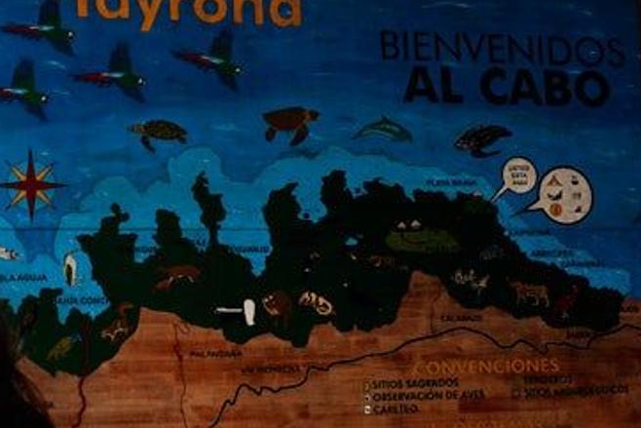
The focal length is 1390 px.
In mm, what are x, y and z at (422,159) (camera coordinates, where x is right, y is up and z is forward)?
(387, 207, 5363)

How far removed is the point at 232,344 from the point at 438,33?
1.48 m

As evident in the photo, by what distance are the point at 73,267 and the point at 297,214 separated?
0.86 m

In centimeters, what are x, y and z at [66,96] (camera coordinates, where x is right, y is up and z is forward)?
(-91, 42, 494)

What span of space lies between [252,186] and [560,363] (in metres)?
1.39

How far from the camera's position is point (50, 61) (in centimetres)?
493

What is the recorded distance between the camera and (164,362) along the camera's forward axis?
4907 mm

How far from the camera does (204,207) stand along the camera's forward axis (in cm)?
505

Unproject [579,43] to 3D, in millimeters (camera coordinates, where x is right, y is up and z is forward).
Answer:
(1041, 686, 5732)

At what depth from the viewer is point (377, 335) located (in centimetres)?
518

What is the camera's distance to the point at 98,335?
4.84 meters

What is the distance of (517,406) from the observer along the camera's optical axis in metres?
5.31

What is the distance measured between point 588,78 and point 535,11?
346mm

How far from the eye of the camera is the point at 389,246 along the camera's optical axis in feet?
17.3

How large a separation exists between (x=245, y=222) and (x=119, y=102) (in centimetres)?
63

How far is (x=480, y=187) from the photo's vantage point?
5424 millimetres

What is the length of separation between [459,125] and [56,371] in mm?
1827

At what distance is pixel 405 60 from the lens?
213 inches
